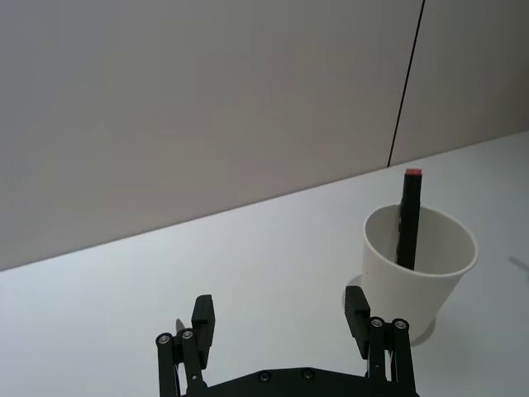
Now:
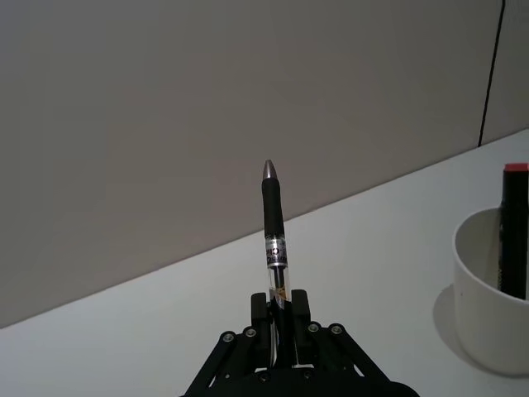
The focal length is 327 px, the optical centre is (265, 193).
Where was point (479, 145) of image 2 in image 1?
[388, 165]
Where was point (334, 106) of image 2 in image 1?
[273, 111]
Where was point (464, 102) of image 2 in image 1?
[379, 126]
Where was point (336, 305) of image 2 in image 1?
[261, 290]
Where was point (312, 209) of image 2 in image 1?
[243, 206]
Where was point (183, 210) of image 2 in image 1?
[116, 192]
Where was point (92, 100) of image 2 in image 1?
[33, 61]
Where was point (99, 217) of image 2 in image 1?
[19, 188]
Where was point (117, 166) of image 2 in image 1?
[50, 136]
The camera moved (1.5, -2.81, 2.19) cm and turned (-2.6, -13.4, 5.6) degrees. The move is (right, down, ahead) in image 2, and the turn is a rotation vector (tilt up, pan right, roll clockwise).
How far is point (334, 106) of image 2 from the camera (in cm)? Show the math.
Same point in image 1: (273, 111)
Lens distortion: small
With the camera's turn undone = (273, 111) rotated by (2.6, 13.4, -5.6) degrees = (343, 88)
Shift in y = 88 - 106 = -18 px
Pixels from centre = 88 - 193 = -105 px
Depth = (focal length * move down - pixels from centre * move ahead) / shift = (327 * (-2.81) - (-105) * 2.19) / (-18) = (-918.87 - (-229.95)) / (-18) = -688.92 / (-18) = 38.3 cm
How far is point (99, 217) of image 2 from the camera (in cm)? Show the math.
Same point in image 1: (19, 188)
Lens distortion: small
With the camera's turn undone = (19, 188) rotated by (2.6, 13.4, -5.6) degrees = (122, 192)
Shift in y = 192 - 217 = -25 px
Pixels from centre = 192 - 193 = -1 px
Depth = (focal length * move down - pixels from centre * move ahead) / shift = (327 * (-2.81) - (-1) * 2.19) / (-25) = (-918.87 - (-2.19)) / (-25) = -916.68 / (-25) = 36.7 cm
